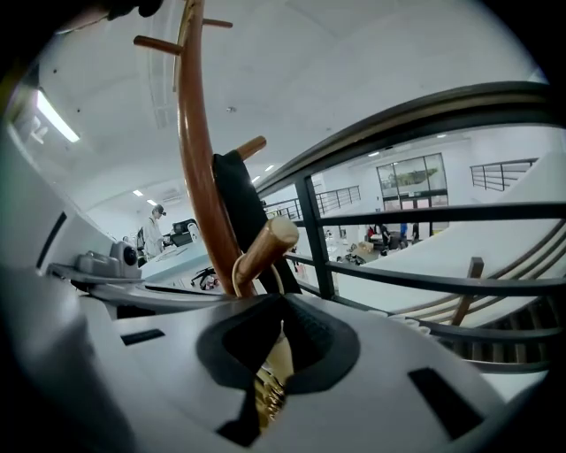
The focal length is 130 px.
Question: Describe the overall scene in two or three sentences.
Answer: A wide-angle view shows a bright indoor space with white walls and ceiling lights. A brown wooden stand with pegs rises near the middle, with a dark item hanging on it, beside a black railing. A person wearing a cap and light clothing stands in the background on the left, and a cluttered area is visible beyond the railing.

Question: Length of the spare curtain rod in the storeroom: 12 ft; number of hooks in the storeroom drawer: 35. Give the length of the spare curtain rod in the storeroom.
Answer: 12 ft

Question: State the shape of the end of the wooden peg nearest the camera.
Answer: Round

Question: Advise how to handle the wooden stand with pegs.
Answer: Grip its upright post firmly and keep it vertical so the hanging item doesn't slip off.

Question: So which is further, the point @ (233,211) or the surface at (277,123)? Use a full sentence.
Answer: In terms of distance to the camera, between the point @ (233,211) and the surface at (277,123) the larger belongs to the surface at (277,123).

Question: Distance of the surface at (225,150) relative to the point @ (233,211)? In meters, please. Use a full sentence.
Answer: The surface at (225,150) lies at a distance from the point @ (233,211) of about 4.15m.

